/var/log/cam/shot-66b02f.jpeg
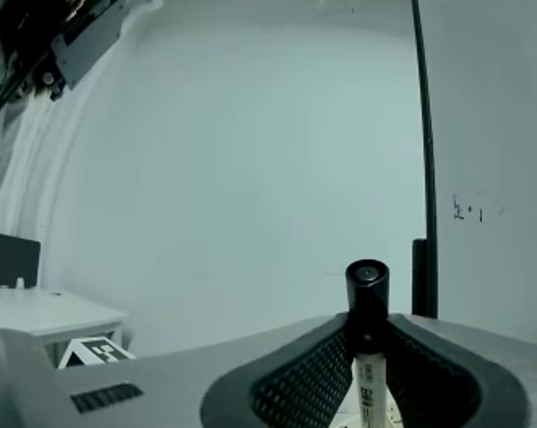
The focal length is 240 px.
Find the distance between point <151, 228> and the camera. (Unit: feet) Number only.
5.0
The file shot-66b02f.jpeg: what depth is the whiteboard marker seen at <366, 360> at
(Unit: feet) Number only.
0.3
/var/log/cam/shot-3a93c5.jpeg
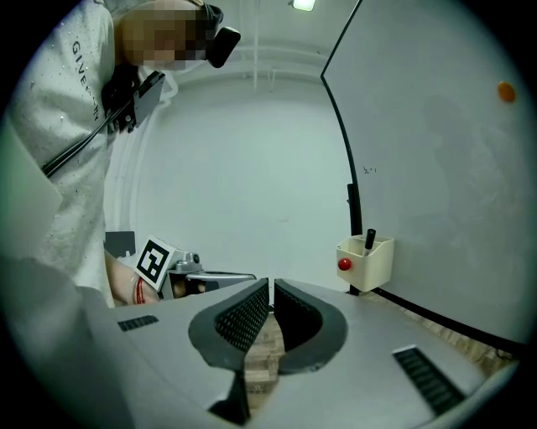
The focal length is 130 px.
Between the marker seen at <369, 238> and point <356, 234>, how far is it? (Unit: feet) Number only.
0.6
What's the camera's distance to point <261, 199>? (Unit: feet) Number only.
4.7
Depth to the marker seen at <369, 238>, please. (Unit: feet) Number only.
0.7
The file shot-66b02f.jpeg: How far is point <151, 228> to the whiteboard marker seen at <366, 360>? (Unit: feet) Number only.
5.2
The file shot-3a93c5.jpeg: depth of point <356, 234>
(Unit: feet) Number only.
1.2
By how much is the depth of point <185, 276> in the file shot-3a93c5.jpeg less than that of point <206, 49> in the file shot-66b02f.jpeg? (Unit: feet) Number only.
5.0
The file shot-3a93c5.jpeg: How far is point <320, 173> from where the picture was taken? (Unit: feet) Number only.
5.1
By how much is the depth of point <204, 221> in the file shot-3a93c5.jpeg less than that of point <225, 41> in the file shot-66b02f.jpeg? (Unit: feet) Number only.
1.0
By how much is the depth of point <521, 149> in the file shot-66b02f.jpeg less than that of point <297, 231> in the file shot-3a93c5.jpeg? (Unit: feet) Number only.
4.5
